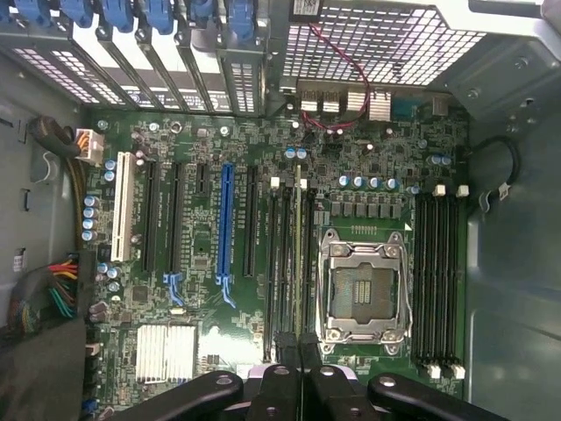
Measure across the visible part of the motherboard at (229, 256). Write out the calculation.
Actual size ≈ 30.5 cm
Edges: (98, 260), (464, 249)
Size in the image = √((464 − 98)² + (260 − 249)²) = 366 px
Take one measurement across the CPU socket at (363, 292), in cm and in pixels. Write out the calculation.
Actual size ≈ 8.3 cm
Edges: (363, 343), (364, 242)
Size in the image = √((364 − 363)² + (343 − 242)²) = 101 px
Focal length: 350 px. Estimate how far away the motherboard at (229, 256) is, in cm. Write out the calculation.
Distance from the camera = focal length × actual size ÷ size in the image = 350 × 30.5 ÷ 366 = 29.2 cm
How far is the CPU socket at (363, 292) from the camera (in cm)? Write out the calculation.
Distance from the camera = focal length × actual size ÷ size in the image = 350 × 8.3 ÷ 101 = 28.8 cm
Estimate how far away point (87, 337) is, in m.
0.27
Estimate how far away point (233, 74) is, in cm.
21.2
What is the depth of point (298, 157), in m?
0.28
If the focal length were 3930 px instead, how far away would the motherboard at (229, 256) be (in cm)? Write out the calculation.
Distance from the camera = focal length × actual size ÷ size in the image = 3930 × 30.5 ÷ 366 = 327.5 cm
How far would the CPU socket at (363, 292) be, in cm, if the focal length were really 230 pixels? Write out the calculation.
Distance from the camera = focal length × actual size ÷ size in the image = 230 × 8.3 ÷ 101 = 18.9 cm
